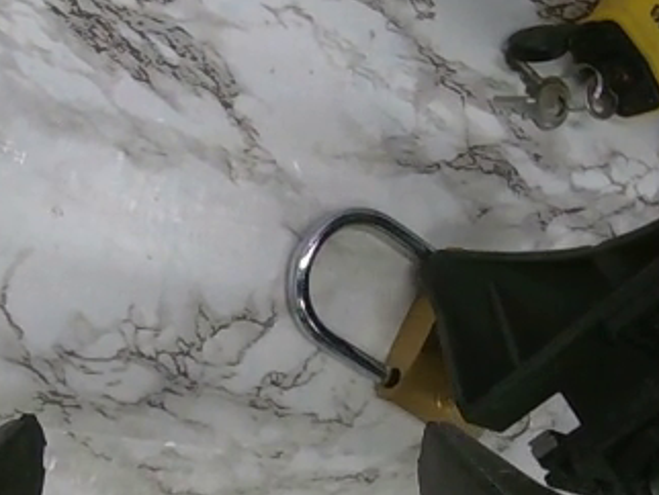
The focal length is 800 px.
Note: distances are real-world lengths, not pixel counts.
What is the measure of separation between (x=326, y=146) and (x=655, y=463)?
152mm

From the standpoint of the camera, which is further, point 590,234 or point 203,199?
point 590,234

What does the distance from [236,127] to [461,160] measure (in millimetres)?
100

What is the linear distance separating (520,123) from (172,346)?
0.175 m

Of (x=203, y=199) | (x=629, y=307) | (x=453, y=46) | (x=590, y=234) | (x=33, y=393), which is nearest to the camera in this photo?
(x=629, y=307)

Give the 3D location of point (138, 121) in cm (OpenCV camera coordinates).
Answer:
(-6.2, -4.0, 26.0)

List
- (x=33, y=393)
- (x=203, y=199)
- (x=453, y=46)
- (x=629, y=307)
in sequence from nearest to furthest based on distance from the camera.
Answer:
1. (x=629, y=307)
2. (x=33, y=393)
3. (x=203, y=199)
4. (x=453, y=46)

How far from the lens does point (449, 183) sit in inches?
12.98

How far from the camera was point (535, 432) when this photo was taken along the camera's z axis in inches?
14.40

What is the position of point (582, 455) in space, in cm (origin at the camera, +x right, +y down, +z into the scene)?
(7.4, 6.2, 23.7)

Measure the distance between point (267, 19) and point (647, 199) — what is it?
211 mm

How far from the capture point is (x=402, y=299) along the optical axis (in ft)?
1.053

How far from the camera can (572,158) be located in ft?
1.198

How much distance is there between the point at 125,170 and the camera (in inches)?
10.19

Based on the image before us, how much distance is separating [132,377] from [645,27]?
9.66 inches

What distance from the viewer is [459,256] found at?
0.963 feet

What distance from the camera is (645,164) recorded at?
0.391 metres

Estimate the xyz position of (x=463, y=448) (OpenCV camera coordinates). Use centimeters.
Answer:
(2.1, 3.2, 12.7)

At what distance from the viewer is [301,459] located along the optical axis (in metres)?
0.301

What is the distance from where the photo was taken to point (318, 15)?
29.3 cm

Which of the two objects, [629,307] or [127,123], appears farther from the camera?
[127,123]

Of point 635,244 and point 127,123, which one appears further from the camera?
point 127,123

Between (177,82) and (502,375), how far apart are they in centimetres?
14.2
